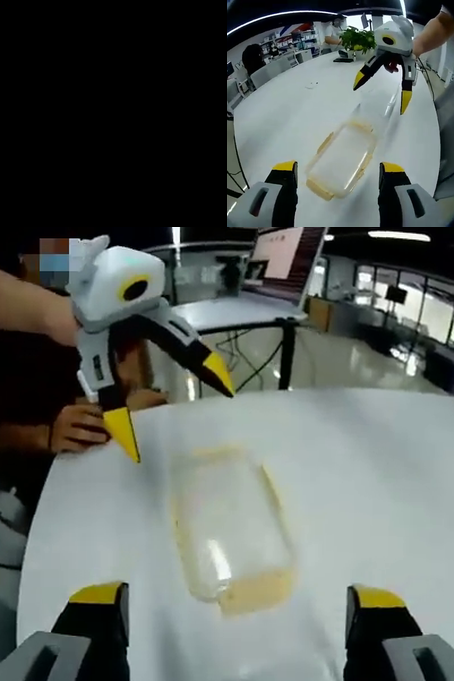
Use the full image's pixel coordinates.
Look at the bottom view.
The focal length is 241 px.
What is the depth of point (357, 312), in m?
3.239
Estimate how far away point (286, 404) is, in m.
0.409
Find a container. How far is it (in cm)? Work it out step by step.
Position in the image: (229, 529)
Edges: (177, 543), (283, 516)
Apparent size = √((283 − 177)² + (543 − 516)²) = 109 px
Physical size ≈ 11.4 cm
Depth = focal length × physical size / apparent size = 241 × 11.4 / 109 = 25.2 cm
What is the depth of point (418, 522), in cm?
23.4
